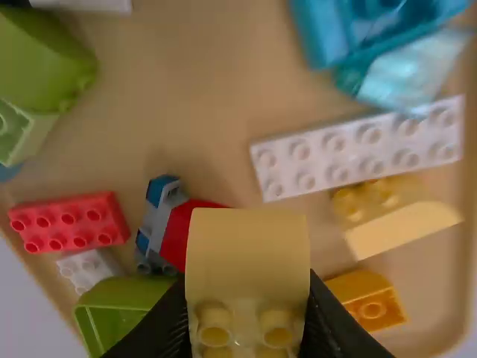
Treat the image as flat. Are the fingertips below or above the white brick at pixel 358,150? In the image, the fingertips are below the white brick at pixel 358,150.
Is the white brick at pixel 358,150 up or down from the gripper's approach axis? Shift up.
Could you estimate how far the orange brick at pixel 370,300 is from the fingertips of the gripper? 0.114 m, roughly.
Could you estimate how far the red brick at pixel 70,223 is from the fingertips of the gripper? 0.131 m, roughly.
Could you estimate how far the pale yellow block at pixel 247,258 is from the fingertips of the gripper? 0.023 m, roughly.
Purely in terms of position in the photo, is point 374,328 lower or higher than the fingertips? In the photo, point 374,328 appears lower than the fingertips.
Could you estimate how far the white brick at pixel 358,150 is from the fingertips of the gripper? 0.091 m, roughly.
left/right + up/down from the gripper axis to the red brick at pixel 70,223 It's 0.105 m to the left and 0.026 m down in the gripper's frame.
